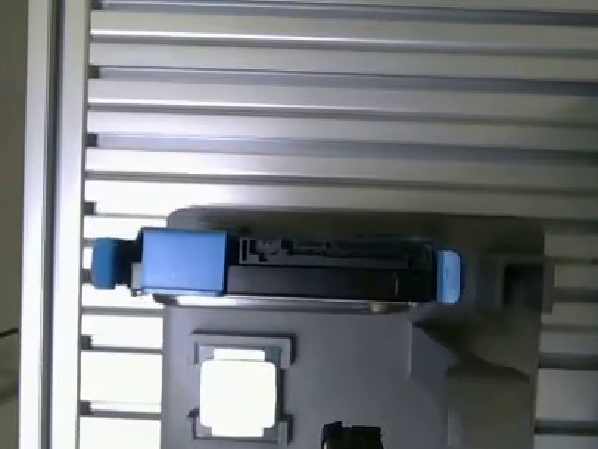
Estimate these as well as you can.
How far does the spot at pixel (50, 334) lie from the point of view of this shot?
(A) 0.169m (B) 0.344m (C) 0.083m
(B)
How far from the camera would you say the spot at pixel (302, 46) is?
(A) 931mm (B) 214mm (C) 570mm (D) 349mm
(D)
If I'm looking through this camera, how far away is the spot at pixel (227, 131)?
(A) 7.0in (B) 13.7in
(B)
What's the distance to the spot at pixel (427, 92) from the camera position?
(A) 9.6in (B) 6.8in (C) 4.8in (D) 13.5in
(D)
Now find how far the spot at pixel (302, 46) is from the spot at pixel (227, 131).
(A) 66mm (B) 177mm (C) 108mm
(A)
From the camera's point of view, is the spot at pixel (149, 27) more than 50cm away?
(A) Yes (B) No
(B)
